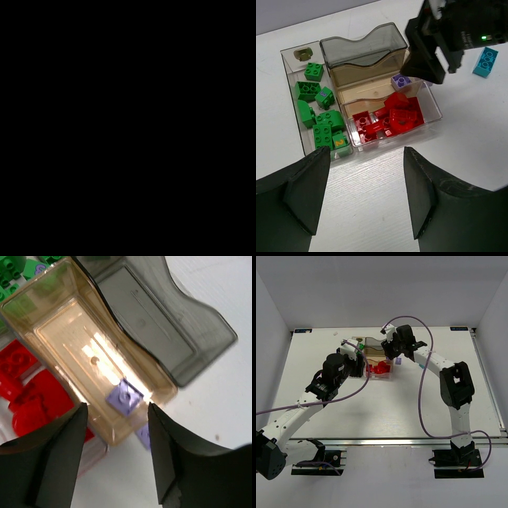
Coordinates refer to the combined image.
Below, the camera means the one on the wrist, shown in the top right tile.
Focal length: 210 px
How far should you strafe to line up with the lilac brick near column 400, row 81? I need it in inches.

right 2.4 in

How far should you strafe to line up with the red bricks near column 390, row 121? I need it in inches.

right 1.3 in

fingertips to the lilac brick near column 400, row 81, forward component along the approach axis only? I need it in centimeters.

about 26.6 cm

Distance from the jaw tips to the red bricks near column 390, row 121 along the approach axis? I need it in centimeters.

about 16.3 cm

